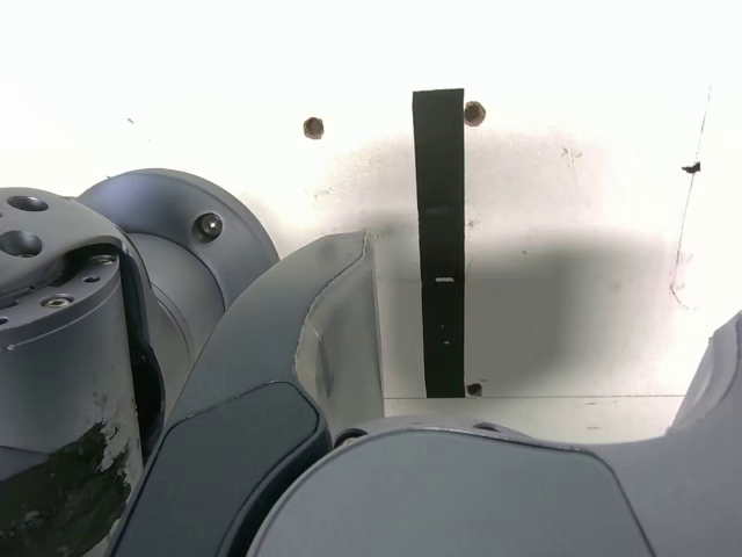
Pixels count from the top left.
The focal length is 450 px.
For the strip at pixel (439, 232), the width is 2 cm.
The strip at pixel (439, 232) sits 20 cm from the camera.
